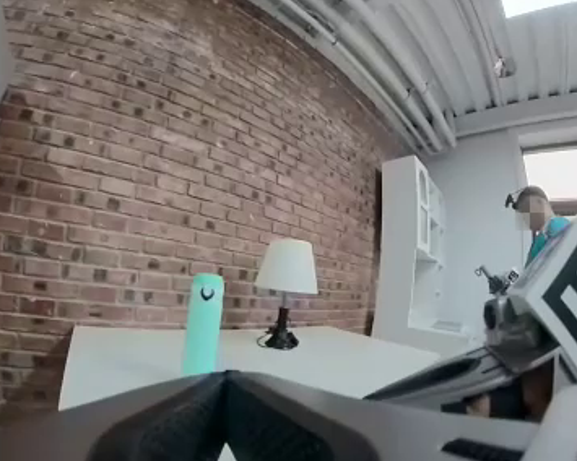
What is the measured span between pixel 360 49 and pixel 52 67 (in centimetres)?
171.8

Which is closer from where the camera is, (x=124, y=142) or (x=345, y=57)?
(x=124, y=142)

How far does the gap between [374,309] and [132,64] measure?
6.623ft

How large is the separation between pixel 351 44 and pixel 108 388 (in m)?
2.074

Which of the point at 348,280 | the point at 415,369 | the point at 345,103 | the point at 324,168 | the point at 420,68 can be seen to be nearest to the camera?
the point at 415,369

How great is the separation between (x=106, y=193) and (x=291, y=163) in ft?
2.825

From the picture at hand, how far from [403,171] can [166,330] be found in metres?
1.762

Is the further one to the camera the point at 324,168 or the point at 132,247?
the point at 324,168

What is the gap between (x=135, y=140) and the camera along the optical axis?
69.1 cm

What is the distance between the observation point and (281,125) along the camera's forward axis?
1.202 meters

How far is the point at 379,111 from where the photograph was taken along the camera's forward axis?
7.047 feet

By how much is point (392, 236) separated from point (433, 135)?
1.452 m

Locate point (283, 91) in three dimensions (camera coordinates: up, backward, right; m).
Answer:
(0.732, -1.240, 0.002)

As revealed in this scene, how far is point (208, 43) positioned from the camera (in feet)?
3.045

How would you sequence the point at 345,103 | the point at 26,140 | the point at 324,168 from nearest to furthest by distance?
the point at 26,140 < the point at 324,168 < the point at 345,103

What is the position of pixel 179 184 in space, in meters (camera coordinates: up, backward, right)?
(0.171, -0.798, -0.373)

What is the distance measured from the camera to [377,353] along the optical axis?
2.807 feet

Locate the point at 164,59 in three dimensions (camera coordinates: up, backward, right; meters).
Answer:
(0.685, -0.777, -0.432)

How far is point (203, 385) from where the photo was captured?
85 millimetres

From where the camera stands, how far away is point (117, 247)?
2.055 ft

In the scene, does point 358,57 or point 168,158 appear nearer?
point 168,158

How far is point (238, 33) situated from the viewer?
1057 millimetres

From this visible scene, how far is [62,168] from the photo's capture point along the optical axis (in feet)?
1.699
